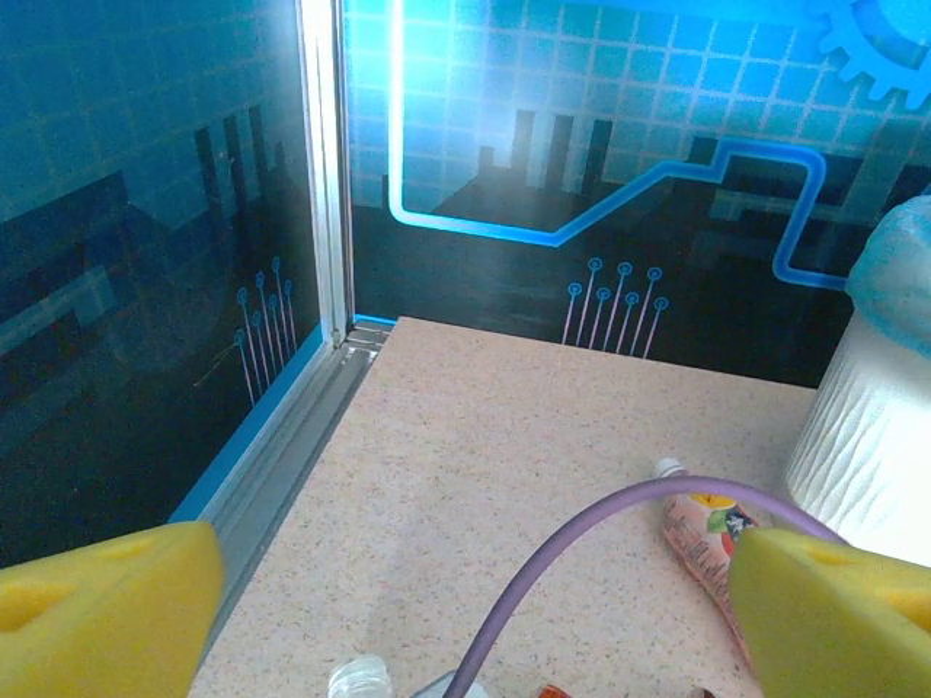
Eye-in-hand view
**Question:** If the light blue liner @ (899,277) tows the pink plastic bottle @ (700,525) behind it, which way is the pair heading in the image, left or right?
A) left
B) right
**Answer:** B

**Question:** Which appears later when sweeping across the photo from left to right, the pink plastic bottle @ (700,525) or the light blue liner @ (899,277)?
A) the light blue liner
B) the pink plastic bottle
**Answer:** A

